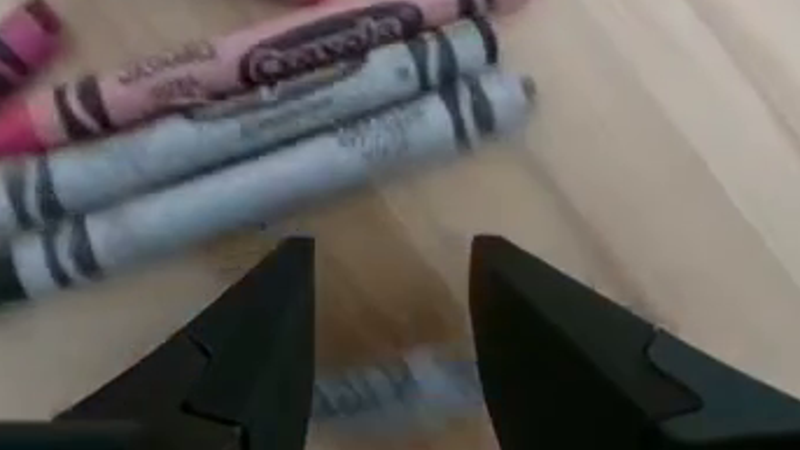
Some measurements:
**Question:** Operator question: how far should I jog the arm left/right and up/down to center on the blurred grey crayon at (390, 392)?
**Answer:** About 0.3 centimetres left and 1.5 centimetres down.

